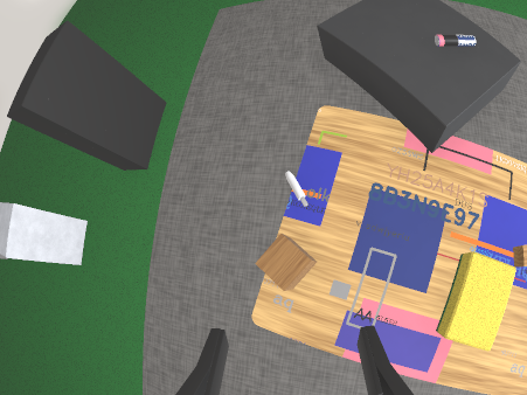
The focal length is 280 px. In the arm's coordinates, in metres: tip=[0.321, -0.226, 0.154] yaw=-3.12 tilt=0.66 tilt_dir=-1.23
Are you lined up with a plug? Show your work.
Plug: at (296, 188)
Going straight down, the gripper lands at: (329, 301)
Gap right in the image ~ -0.033 m
Gap up in the image ~ 0.127 m
Image right, in the arm's axes = (cos(yaw), sin(yaw)) = (cos(-3.12), sin(-3.12)) = (-1.000, -0.022)
Image up, in the arm's axes = (-sin(yaw), cos(yaw)) = (0.022, -1.000)
Move = gap right * image right + gap up * image up = -0.033 * (-1.000, -0.022) + 0.127 * (0.022, -1.000) = (0.036, -0.126) m
New position = tip + move = (0.321, -0.226) + (0.036, -0.126) = (0.357, -0.352) m
Length of the move = sqrt(0.036**2 + (-0.126)**2) = 0.131 m
Lined up (within 0.02 m)? 0.131 >= 0.02, so no
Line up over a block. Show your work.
Block: at (285, 262)
Going straight down, the gripper lands at: (329, 301)
Gap right in the image ~ -0.039 m
Gap up in the image ~ 0.042 m
Image right, in the arm's axes = (cos(yaw), sin(yaw)) = (cos(-3.12), sin(-3.12)) = (-1.000, -0.022)
Image up, in the arm's axes = (-sin(yaw), cos(yaw)) = (0.022, -1.000)
Move = gap right * image right + gap up * image up = -0.039 * (-1.000, -0.022) + 0.042 * (0.022, -1.000) = (0.040, -0.041) m
New position = tip + move = (0.321, -0.226) + (0.040, -0.041) = (0.361, -0.267) m
Length of the move = sqrt(0.040**2 + (-0.041)**2) = 0.057 m
Lined up to begin with (within 0.02 m)? 0.057 >= 0.02, so no
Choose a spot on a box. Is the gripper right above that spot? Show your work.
Box: at (413, 61)
Going straight down, the gripper lands at: (329, 301)
Gap right in the image ~ 0.113 m
Gap up in the image ~ 0.249 m
Image right, in the arm's axes = (cos(yaw), sin(yaw)) = (cos(-3.12), sin(-3.12)) = (-1.000, -0.022)
Image up, in the arm's axes = (-sin(yaw), cos(yaw)) = (0.022, -1.000)
Move = gap right * image right + gap up * image up = 0.113 * (-1.000, -0.022) + 0.249 * (0.022, -1.000) = (-0.108, -0.251) m
New position = tip + move = (0.321, -0.226) + (-0.108, -0.251) = (0.213, -0.477) m
Length of the move = sqrt((-0.108)**2 + (-0.251)**2) = 0.273 m
Lined up (within 0.02 m)? 0.273 >= 0.02, so no
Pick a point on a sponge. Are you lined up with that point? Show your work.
Sponge: at (477, 300)
Going straight down, the gripper lands at: (329, 301)
Gap right in the image ~ 0.154 m
Gap up in the image ~ -0.005 m
Image right, in the arm's axes = (cos(yaw), sin(yaw)) = (cos(-3.12), sin(-3.12)) = (-1.000, -0.022)
Image up, in the arm's axes = (-sin(yaw), cos(yaw)) = (0.022, -1.000)
Move = gap right * image right + gap up * image up = 0.154 * (-1.000, -0.022) + (-0.005) * (0.022, -1.000) = (-0.154, 0.002) m
New position = tip + move = (0.321, -0.226) + (-0.154, 0.002) = (0.167, -0.224) m
Length of the move = sqrt((-0.154)**2 + 0.002**2) = 0.154 m
Lined up (within 0.02 m)? 0.154 >= 0.02, so no
